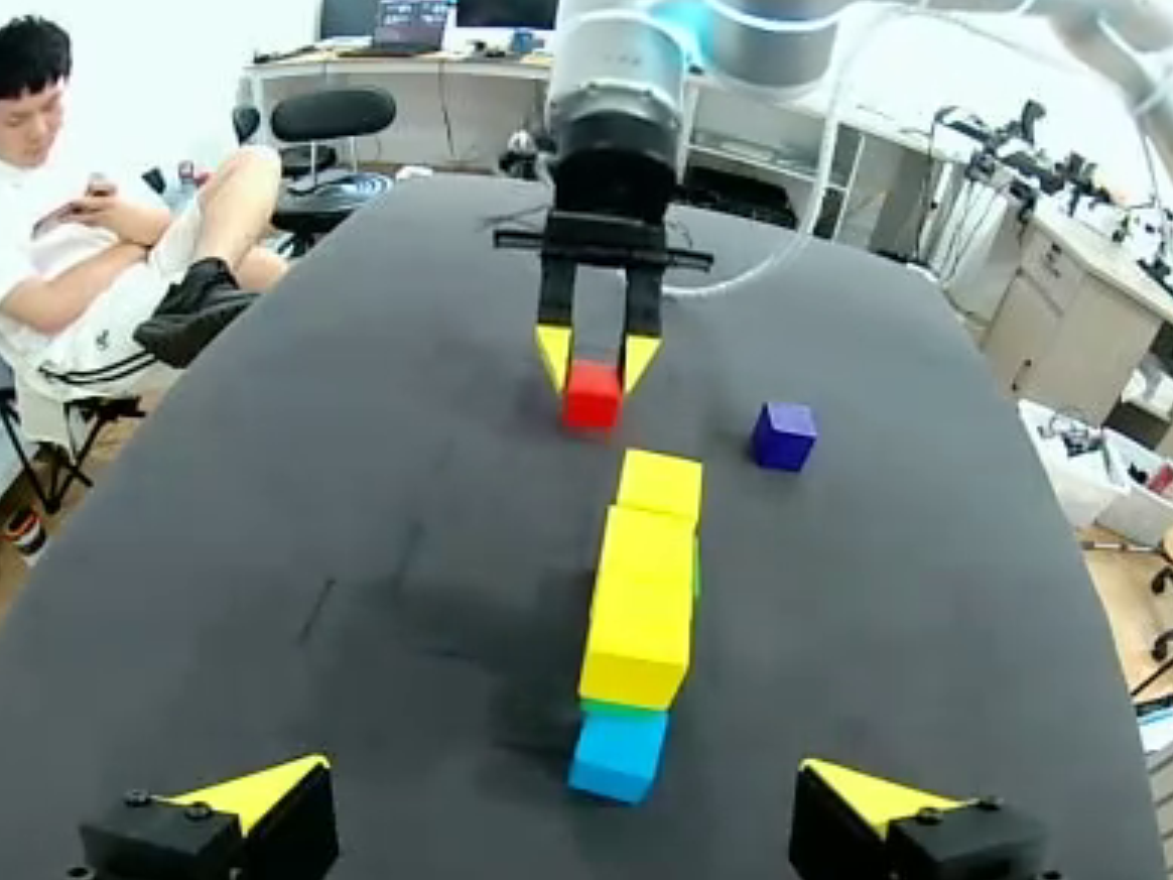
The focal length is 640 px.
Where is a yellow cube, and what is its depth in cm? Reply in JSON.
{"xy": [657, 479], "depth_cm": 24.1}
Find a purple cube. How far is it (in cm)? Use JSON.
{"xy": [784, 433], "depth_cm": 36.5}
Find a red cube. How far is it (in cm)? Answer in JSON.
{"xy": [588, 409], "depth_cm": 36.6}
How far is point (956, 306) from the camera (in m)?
2.097
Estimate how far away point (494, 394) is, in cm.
40.6
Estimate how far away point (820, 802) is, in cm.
9.2
